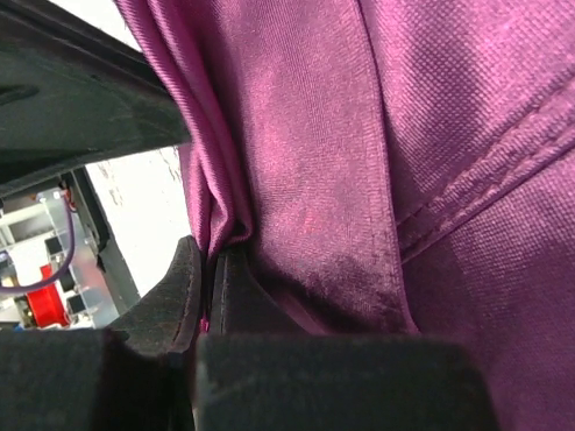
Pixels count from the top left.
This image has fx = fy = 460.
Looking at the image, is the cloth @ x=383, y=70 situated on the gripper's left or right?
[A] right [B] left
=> A
